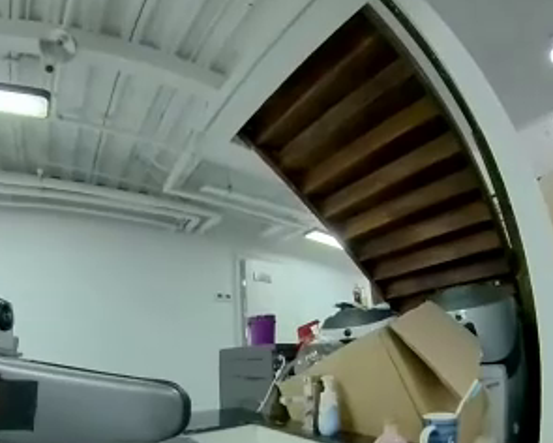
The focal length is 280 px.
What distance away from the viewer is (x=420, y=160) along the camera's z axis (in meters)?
2.013

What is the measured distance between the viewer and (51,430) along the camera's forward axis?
6.1cm

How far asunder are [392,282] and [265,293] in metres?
1.547

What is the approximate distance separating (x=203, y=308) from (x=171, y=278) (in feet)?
1.607

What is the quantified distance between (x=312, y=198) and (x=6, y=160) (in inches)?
112.73

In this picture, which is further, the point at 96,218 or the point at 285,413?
the point at 96,218

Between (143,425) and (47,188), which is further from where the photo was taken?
(47,188)

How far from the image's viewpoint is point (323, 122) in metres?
2.152

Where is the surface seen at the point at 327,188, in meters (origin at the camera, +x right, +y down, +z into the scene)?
(0.425, -0.281, 2.511)

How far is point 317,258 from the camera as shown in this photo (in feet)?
15.014

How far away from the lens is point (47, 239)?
2.160m

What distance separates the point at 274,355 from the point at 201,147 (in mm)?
1693

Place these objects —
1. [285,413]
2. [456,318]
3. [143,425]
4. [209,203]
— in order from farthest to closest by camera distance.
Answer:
1. [209,203]
2. [456,318]
3. [285,413]
4. [143,425]

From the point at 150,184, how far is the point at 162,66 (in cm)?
150.2

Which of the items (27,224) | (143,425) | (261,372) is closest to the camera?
(143,425)

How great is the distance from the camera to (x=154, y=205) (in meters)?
2.602

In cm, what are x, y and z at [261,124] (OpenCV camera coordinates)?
(-10.3, -76.4, 232.3)

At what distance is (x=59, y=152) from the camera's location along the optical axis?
219.4 centimetres

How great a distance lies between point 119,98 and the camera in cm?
193.9

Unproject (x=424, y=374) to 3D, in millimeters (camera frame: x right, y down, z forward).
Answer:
(400, 360, 638)

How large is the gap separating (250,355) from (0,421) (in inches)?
54.83

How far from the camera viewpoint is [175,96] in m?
2.080

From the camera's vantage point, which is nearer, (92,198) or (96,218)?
(92,198)
